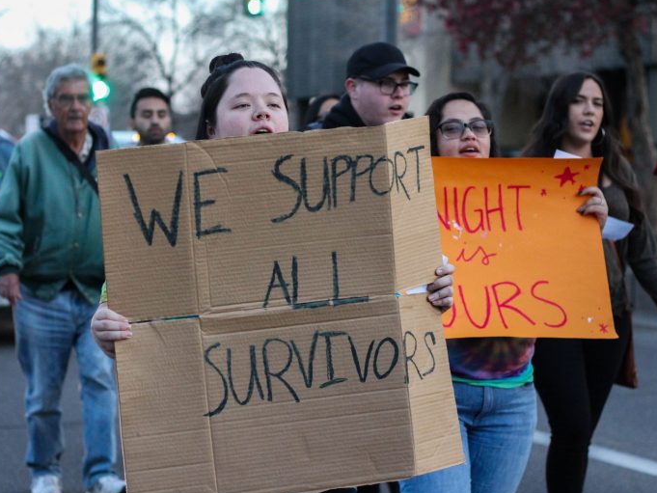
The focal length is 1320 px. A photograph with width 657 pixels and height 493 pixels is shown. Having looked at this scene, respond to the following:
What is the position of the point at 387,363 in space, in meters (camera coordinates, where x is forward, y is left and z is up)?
(2.88, -0.13, -0.26)

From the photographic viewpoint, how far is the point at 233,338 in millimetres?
2825

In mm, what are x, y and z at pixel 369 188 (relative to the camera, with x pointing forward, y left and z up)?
(2891, -89, 127)

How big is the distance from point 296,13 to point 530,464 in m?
39.5

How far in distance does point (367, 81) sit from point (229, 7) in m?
43.8

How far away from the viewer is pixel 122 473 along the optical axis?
6939 millimetres

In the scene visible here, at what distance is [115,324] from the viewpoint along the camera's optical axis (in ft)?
9.10

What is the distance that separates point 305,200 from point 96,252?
141 inches

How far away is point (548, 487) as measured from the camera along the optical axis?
4.88 metres

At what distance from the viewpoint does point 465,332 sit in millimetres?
3849

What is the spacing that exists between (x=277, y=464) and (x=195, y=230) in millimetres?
534

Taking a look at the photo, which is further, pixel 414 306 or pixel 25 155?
pixel 25 155

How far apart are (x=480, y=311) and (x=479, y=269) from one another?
0.51 feet

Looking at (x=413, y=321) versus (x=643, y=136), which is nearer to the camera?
(x=413, y=321)

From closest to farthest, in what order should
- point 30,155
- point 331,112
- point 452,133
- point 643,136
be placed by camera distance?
point 452,133 < point 331,112 < point 30,155 < point 643,136

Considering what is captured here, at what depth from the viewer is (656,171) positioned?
5.70 meters

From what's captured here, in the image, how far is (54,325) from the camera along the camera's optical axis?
6.19 m

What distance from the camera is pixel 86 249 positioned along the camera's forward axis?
6250mm

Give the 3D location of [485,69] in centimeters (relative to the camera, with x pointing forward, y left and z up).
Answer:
(3171, -379, 425)

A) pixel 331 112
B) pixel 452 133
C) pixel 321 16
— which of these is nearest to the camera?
pixel 452 133

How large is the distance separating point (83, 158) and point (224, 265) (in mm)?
3736

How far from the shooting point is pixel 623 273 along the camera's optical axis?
5111 mm
